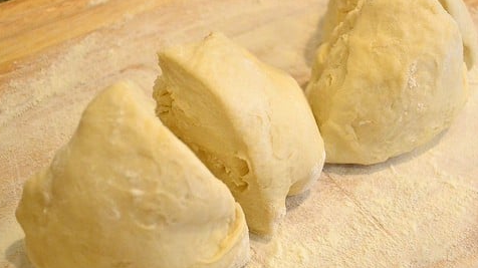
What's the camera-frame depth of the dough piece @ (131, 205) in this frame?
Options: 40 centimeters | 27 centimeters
40 centimeters
